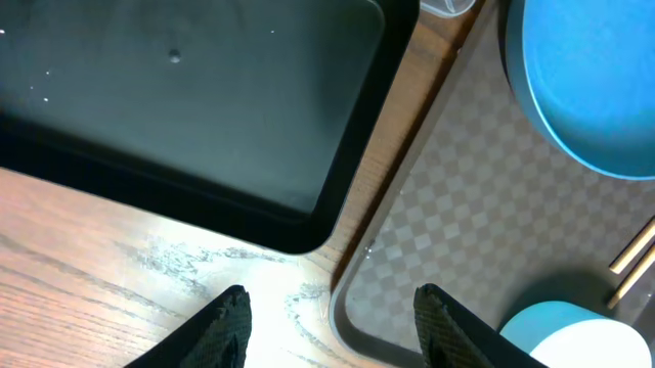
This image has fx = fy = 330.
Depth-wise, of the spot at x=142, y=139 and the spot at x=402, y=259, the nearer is the spot at x=142, y=139.
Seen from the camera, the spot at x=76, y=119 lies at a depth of 222mm.
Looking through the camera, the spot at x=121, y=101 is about 223mm away.
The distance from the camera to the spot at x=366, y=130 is 222mm.
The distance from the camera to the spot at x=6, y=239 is 235mm.
